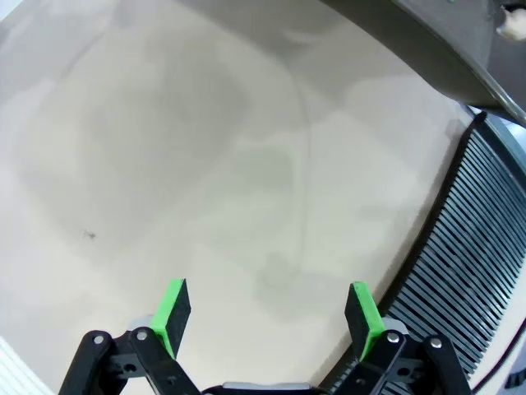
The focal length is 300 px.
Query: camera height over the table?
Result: approx. 26.9 centimetres
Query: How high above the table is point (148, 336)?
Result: approx. 16.9 centimetres
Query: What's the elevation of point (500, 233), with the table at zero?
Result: approx. 2.5 centimetres
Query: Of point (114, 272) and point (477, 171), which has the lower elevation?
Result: point (114, 272)
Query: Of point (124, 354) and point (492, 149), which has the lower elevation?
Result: point (492, 149)
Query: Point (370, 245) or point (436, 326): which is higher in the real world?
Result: point (436, 326)
